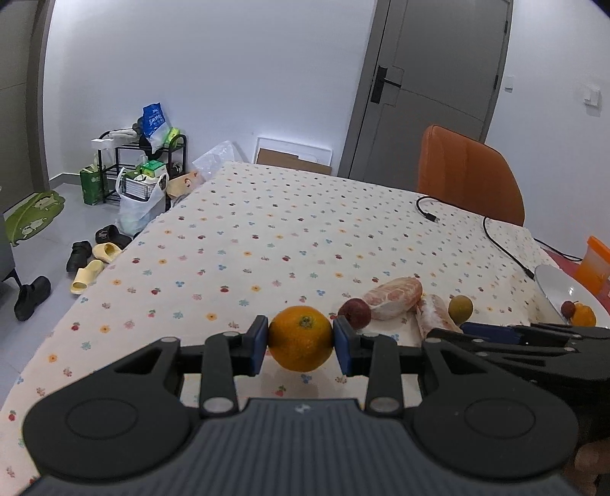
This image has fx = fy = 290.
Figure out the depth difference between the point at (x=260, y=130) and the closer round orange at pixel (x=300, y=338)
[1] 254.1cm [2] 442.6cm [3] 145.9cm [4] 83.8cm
3
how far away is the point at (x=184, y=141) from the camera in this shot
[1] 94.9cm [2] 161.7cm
2
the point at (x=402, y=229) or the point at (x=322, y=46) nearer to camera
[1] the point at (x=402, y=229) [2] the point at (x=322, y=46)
1
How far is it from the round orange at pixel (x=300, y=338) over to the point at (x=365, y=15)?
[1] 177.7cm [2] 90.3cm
1
